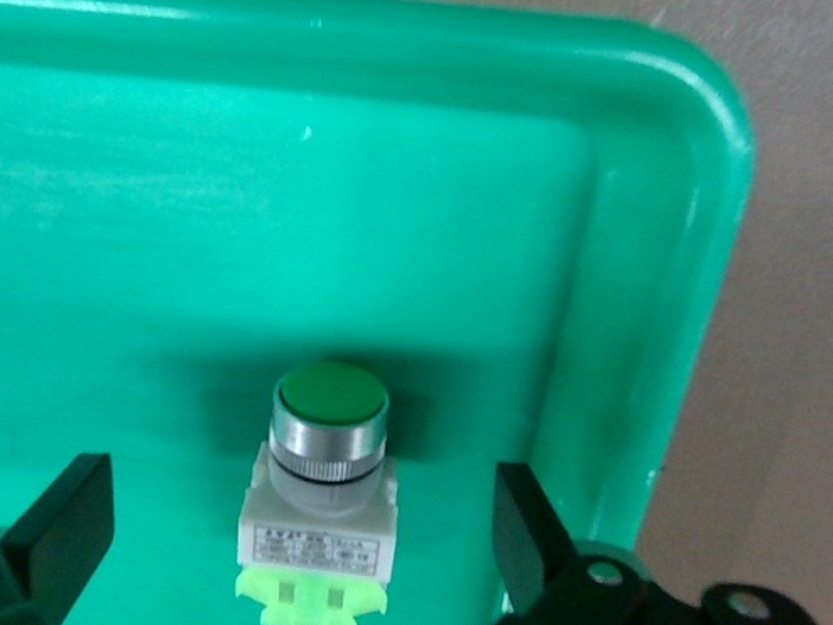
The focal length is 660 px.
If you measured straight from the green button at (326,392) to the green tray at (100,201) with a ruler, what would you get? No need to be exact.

The distance of the green button at (326,392) from the green tray at (100,201) is about 7 centimetres.

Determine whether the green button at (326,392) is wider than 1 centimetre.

Yep

